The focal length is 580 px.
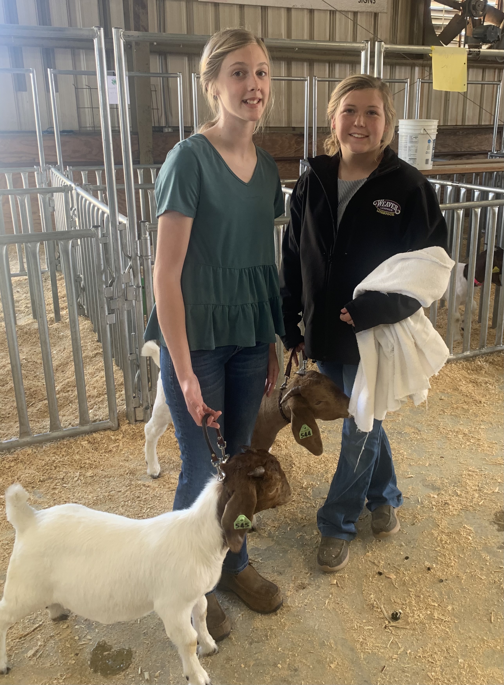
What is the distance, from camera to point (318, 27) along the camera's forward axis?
910 centimetres

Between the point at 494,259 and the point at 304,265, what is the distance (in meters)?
3.40

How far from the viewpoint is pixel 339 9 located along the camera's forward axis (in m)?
9.08

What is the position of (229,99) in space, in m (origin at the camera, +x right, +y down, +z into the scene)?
(-0.07, -0.73, 1.73)

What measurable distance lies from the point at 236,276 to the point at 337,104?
830 millimetres

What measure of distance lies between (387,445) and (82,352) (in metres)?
2.81

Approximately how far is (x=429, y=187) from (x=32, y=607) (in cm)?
196

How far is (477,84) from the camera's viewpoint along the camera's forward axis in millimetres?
10125

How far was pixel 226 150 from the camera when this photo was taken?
179 centimetres

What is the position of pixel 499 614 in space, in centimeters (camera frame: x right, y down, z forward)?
(94, 103, 219)

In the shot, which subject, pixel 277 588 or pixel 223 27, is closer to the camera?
pixel 277 588

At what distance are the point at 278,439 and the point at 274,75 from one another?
6831mm

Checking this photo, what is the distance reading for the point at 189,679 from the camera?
185 cm

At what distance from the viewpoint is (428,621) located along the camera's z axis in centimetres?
216

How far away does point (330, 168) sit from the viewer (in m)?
2.18

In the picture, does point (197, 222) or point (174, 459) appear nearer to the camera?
point (197, 222)

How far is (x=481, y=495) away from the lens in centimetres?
293

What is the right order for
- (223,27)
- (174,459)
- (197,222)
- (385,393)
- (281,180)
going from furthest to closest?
(223,27), (281,180), (174,459), (385,393), (197,222)

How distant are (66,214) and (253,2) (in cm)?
543

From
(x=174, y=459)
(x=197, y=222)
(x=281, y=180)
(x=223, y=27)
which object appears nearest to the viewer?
(x=197, y=222)

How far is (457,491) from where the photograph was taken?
117 inches

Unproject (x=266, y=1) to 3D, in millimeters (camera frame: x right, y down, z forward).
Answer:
(224, -5127, 8688)

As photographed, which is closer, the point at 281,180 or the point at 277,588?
the point at 277,588
